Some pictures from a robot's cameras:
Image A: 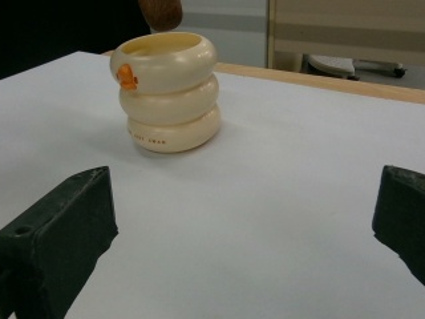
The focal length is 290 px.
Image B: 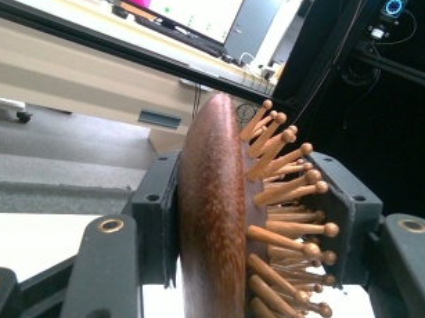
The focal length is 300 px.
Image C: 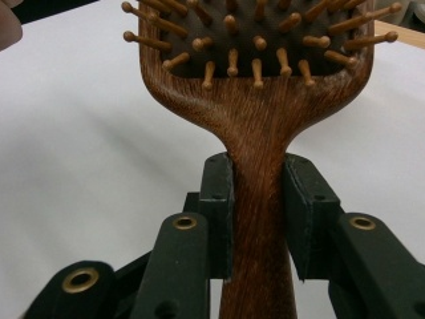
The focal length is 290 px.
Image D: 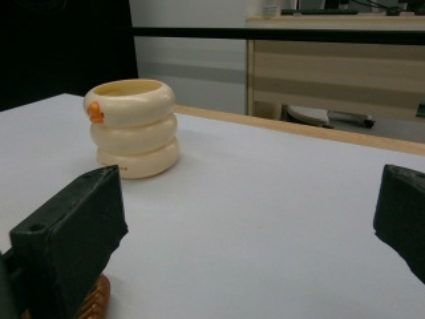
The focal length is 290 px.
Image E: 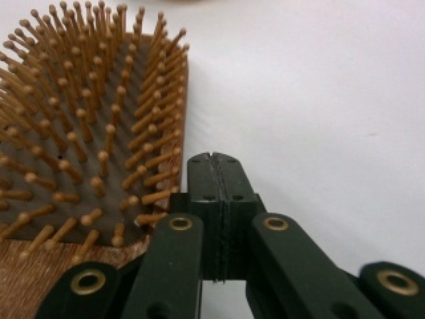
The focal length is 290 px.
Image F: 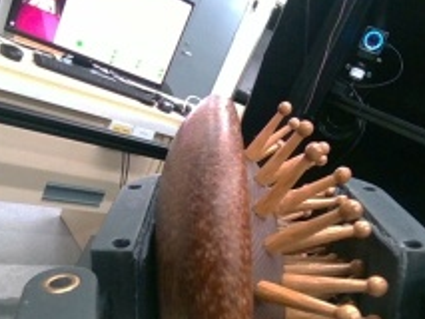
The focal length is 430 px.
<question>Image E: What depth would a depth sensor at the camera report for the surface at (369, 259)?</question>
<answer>12.3 cm.</answer>
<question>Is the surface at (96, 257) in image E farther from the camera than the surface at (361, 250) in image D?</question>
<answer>No.</answer>
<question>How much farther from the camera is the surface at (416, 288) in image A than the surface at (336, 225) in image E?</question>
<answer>4.0 cm.</answer>
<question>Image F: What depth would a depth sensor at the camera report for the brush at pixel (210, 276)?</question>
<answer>7.2 cm.</answer>
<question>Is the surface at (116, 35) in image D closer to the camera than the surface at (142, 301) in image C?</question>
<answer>No.</answer>
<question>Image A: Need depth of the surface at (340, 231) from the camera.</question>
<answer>20.6 cm.</answer>
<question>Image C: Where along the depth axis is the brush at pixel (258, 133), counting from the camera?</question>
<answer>8.6 cm.</answer>
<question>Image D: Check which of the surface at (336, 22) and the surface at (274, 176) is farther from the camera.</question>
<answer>The surface at (336, 22).</answer>
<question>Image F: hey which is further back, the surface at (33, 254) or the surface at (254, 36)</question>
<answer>The surface at (254, 36).</answer>
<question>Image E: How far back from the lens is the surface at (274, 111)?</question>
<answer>15.9 cm.</answer>
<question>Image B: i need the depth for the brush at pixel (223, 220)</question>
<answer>7.1 cm.</answer>
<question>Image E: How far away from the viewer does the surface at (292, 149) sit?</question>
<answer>14.8 cm.</answer>
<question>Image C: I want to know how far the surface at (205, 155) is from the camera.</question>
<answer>24.9 cm.</answer>
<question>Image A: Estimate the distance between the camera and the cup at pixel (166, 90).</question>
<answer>25.7 cm.</answer>
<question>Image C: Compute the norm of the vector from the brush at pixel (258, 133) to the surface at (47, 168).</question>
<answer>22.6 cm.</answer>
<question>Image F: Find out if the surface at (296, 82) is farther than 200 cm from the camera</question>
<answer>No.</answer>
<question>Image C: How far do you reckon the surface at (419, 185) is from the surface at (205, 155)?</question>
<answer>17.0 cm.</answer>
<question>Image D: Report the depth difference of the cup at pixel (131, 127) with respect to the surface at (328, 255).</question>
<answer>8.8 cm.</answer>
